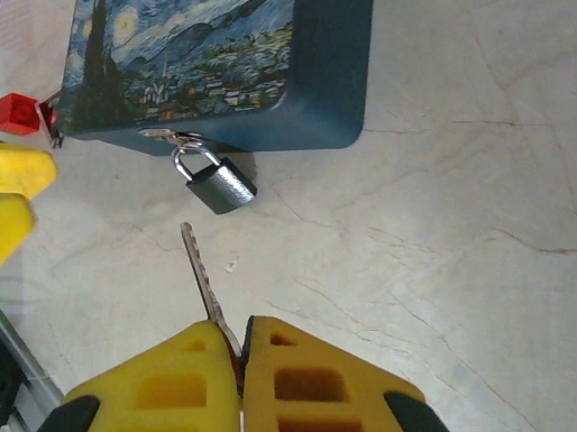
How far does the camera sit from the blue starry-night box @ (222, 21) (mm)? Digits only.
195

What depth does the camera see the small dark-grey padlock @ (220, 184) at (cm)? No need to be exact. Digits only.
25

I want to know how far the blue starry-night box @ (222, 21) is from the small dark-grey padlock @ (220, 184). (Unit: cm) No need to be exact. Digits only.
9

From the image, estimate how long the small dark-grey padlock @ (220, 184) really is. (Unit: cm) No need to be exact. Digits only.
5

